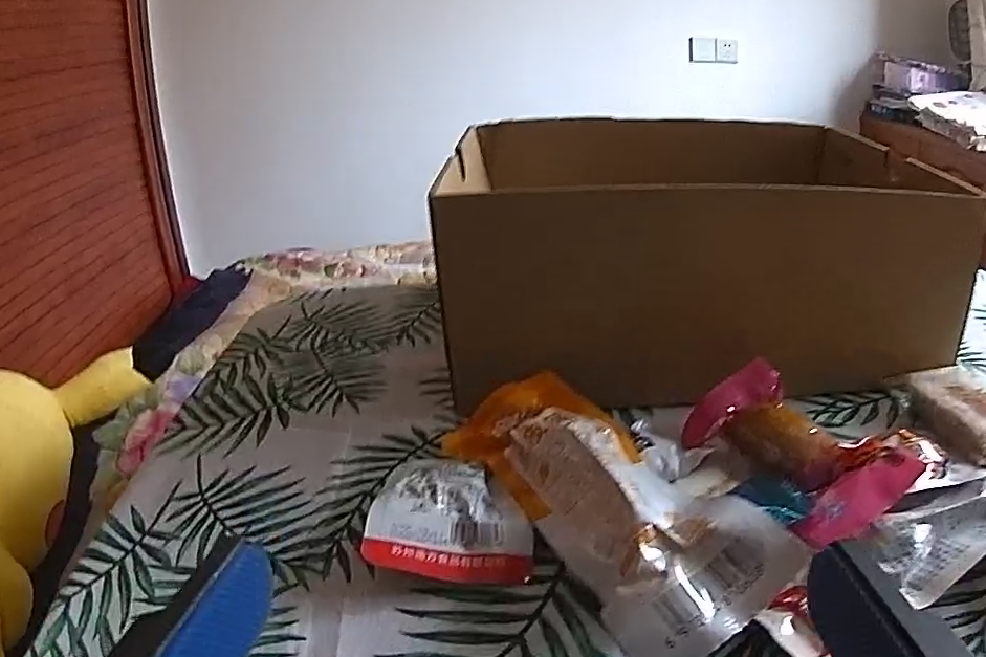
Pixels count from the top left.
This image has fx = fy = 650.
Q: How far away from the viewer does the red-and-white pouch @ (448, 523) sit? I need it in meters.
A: It's about 0.25 m away.
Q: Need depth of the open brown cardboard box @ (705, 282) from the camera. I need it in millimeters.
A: Depth: 307 mm.
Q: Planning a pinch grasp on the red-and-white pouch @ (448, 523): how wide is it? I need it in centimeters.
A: Probably around 7 cm.
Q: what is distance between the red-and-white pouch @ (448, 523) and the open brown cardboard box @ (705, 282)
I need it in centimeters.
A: I get 17 cm.
